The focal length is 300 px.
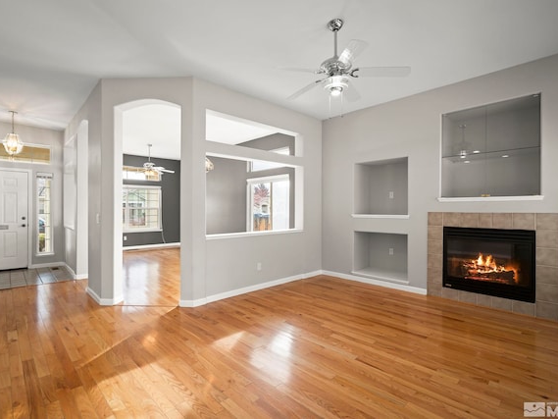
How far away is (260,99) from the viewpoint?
4.70 m

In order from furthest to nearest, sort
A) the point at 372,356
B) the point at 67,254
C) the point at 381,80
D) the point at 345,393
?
the point at 67,254, the point at 381,80, the point at 372,356, the point at 345,393

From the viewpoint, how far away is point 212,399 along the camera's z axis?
6.56 ft

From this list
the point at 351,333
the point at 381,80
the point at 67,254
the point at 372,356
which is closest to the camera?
the point at 372,356

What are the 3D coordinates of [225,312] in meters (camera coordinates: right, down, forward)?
(-0.68, 1.28, 3.67)

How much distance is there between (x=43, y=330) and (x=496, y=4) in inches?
211

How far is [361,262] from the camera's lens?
5533 mm

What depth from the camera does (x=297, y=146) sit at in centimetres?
553

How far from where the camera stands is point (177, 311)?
369 cm

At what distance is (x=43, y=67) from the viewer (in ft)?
11.8

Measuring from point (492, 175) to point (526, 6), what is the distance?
219cm

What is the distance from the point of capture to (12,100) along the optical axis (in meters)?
4.63

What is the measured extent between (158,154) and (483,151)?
8.32 m

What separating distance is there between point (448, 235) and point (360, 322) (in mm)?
1965

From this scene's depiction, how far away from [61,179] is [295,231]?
527 centimetres

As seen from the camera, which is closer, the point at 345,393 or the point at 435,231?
the point at 345,393

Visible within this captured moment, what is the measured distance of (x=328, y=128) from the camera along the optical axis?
5.76m

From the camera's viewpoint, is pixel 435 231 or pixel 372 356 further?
pixel 435 231

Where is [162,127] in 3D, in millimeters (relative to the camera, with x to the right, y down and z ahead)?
(-2523, -1776, 6300)

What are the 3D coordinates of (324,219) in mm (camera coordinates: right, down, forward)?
(870, 191, 5793)

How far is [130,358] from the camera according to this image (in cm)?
253

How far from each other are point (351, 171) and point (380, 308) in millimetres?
2469

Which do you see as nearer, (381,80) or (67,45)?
(67,45)
